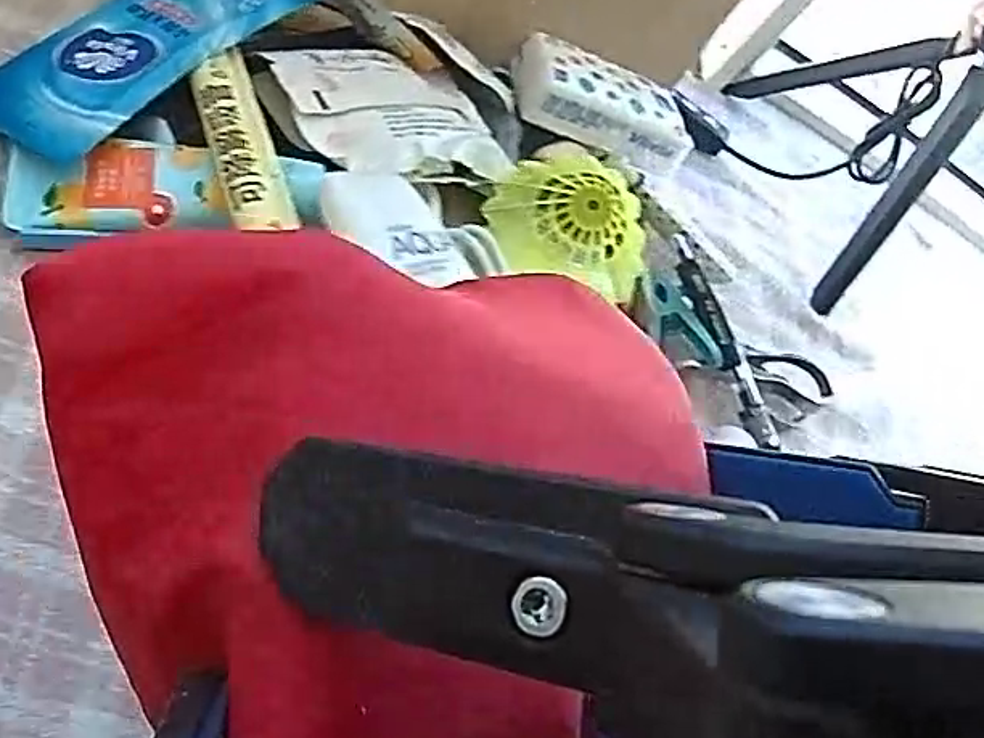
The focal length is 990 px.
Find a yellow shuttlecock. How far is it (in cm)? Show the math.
Pixel: (563, 209)
Edge pixels: (492, 191), (643, 242)
Size in the image = √((643 - 492)² + (242 - 191)²) = 159 px
True size ≈ 5.9 cm
Depth = focal length · true size / size in the image = 990 · 5.9 / 159 = 36.7 cm
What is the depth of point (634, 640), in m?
0.069
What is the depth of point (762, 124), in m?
0.568
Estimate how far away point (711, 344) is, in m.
0.385
